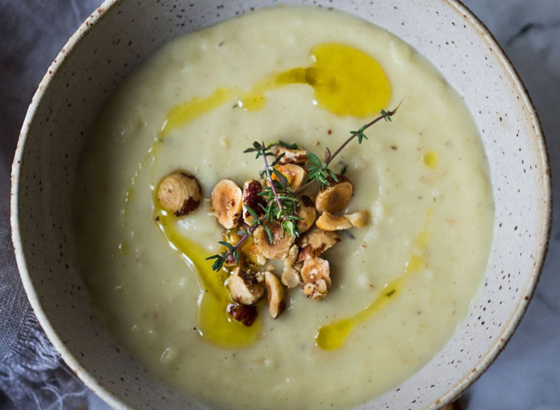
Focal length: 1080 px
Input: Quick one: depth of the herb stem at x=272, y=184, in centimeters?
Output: 26.7
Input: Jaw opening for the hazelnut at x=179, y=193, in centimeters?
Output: 1.1
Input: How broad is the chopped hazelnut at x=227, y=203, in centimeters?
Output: 0.8
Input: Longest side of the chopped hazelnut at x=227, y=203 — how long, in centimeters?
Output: 1.3
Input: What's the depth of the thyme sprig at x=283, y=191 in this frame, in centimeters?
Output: 27.1
